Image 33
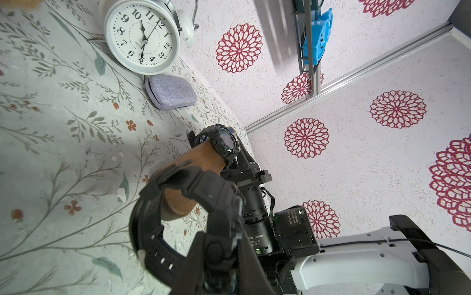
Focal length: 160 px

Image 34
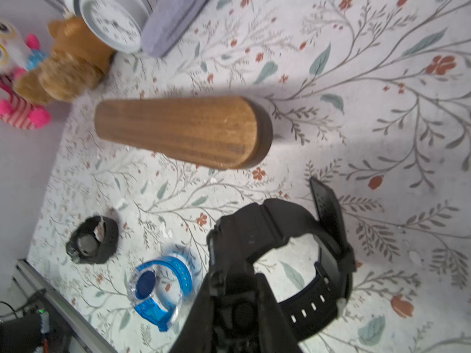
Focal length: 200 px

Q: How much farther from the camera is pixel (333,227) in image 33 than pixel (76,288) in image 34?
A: 33.1 centimetres
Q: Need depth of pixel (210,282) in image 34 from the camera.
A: 8.0 centimetres
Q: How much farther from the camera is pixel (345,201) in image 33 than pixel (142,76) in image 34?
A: 31.6 centimetres
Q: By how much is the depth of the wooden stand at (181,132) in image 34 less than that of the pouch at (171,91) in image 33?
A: 13.8 centimetres
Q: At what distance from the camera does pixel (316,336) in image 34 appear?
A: 15.8 centimetres
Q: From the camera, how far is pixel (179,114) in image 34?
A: 16.7 centimetres
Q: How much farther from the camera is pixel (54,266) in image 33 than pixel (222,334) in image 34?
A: 5.1 centimetres
